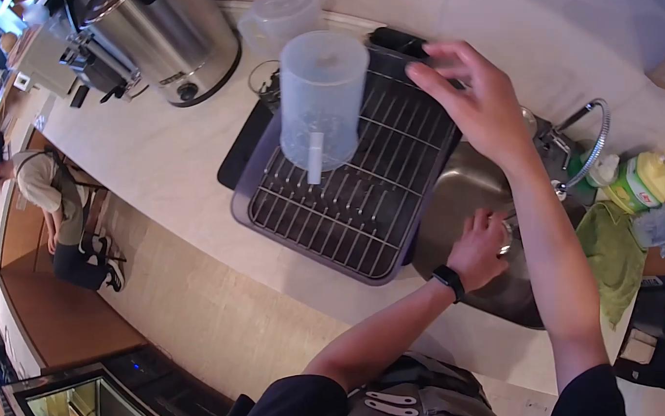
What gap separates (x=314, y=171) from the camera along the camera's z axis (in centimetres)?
48.8

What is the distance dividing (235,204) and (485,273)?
448mm

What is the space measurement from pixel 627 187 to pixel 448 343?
0.551 metres

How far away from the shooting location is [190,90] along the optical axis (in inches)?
25.45

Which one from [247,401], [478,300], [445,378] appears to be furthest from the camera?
[478,300]

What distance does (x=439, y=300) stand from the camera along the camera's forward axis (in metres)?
0.404

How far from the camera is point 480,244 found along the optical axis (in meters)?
0.433

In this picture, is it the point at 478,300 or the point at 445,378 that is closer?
the point at 445,378

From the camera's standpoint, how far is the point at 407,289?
565 millimetres

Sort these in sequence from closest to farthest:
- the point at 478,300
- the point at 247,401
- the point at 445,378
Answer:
1. the point at 247,401
2. the point at 445,378
3. the point at 478,300

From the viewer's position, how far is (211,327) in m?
1.473

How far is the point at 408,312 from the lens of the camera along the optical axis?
1.307 feet

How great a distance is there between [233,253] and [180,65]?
1.562 ft

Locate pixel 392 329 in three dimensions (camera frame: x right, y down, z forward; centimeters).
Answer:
(8.1, 16.9, 38.7)

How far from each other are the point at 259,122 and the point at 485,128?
0.533m

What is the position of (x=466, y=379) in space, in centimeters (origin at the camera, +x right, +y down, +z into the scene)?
(23.0, 30.2, 42.6)

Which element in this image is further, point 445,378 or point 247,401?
point 445,378

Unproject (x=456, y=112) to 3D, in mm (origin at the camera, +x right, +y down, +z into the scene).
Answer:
(110, -89, 247)

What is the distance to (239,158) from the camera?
2.137 ft

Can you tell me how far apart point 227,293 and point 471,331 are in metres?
1.317

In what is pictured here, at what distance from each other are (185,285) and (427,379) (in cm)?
155.5

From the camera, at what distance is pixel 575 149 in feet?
1.795
